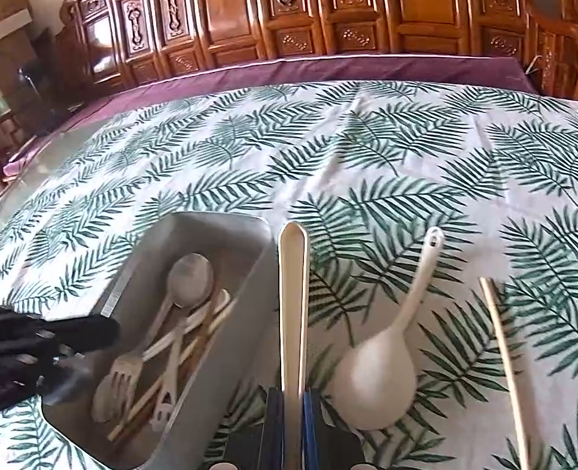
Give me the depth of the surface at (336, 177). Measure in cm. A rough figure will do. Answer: Estimated at 40 centimetres.
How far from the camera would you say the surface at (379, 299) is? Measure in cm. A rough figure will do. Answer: The camera is 28 centimetres from the surface at (379, 299).
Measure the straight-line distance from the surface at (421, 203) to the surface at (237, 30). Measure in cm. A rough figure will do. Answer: Somewhere around 122 centimetres.
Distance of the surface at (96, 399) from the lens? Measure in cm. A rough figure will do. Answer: Depth: 24 centimetres.
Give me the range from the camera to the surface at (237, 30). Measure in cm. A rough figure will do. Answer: The camera is 125 centimetres from the surface at (237, 30).
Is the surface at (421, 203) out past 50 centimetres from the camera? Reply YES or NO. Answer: NO
